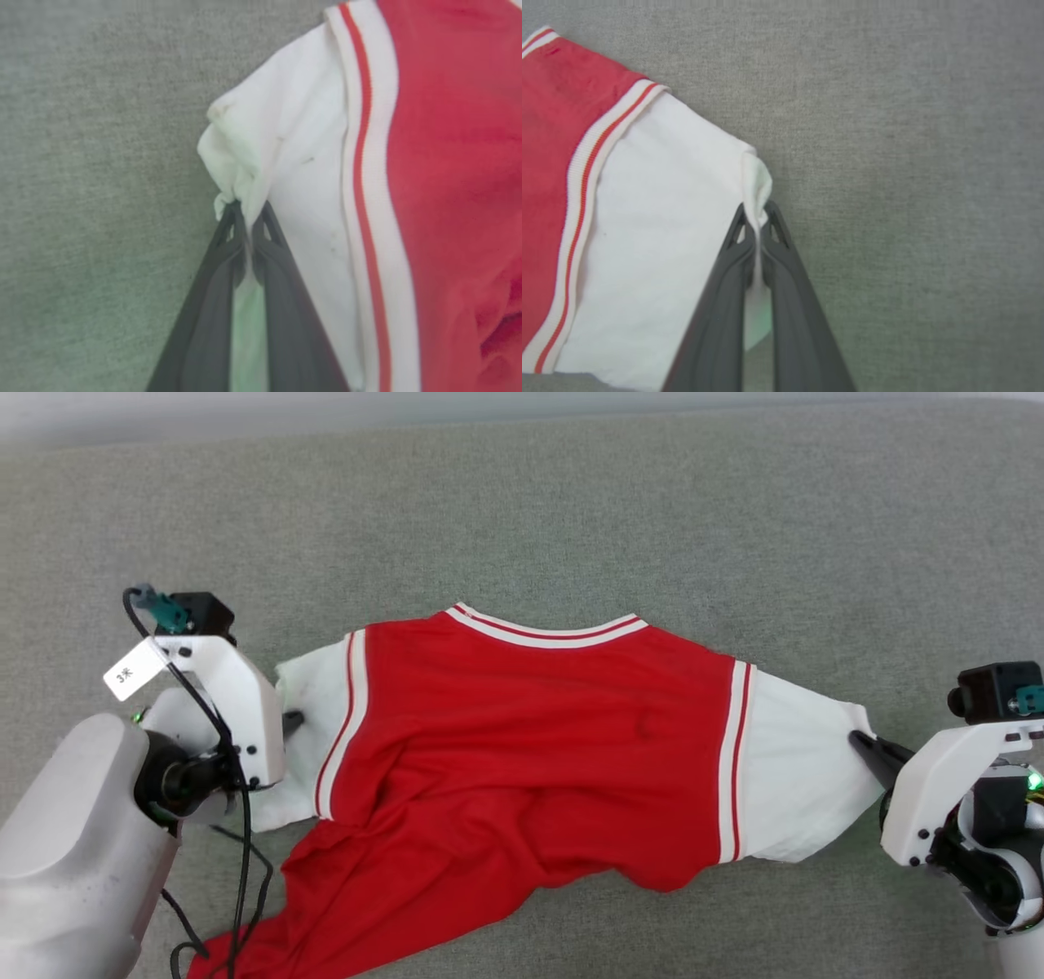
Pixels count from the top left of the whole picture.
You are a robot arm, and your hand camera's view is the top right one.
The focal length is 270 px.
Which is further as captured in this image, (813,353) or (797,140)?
(797,140)

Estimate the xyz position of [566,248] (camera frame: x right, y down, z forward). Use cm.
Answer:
(-11.0, 2.7, 12.3)

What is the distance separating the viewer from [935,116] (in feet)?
0.435

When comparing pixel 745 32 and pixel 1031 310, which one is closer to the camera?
pixel 1031 310

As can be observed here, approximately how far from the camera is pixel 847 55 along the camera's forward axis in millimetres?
140

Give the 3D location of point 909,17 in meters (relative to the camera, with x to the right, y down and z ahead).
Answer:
(0.066, -0.094, 0.142)

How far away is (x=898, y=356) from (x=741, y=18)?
7.51 inches

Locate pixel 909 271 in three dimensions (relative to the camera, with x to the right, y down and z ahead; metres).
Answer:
(0.056, 0.033, 0.123)

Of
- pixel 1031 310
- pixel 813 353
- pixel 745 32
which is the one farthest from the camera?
pixel 745 32

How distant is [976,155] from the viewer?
129mm

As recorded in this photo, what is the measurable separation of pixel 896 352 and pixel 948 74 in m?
0.134

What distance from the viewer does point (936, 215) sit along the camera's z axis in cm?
12.6

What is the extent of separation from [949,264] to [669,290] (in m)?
0.124

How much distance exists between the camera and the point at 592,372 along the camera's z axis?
118 mm

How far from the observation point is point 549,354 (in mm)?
116

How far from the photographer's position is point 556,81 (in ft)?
0.461

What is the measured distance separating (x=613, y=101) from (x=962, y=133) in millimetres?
178

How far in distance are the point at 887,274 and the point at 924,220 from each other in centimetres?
3.0

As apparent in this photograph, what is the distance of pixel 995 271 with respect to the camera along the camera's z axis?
121 millimetres

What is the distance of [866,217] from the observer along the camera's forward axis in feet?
0.417

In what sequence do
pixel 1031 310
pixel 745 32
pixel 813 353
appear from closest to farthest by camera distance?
pixel 813 353
pixel 1031 310
pixel 745 32

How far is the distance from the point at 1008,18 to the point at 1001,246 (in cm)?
11.7

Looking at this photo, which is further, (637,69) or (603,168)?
(637,69)
